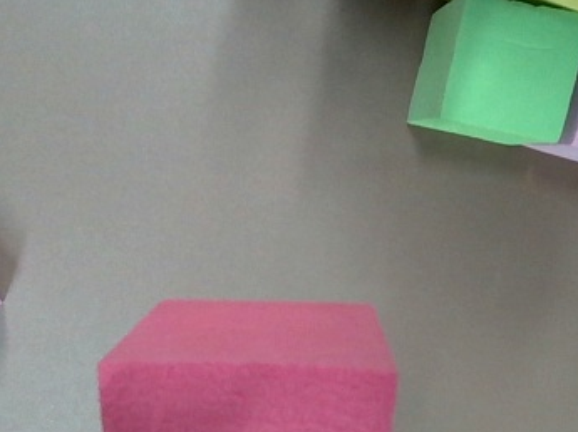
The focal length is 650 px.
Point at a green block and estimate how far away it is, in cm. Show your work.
Location: (501, 57)
Opposite edges: (424, 52), (573, 86)
Apparent size = sqrt((573 - 424)^2 + (86 - 52)^2) = 153 px
Physical size: about 7.5 cm
Depth = focal length * physical size / apparent size = 650 * 7.5 / 153 = 31.9 cm
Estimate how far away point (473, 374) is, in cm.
39.2
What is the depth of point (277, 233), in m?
0.37
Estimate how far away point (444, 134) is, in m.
0.36
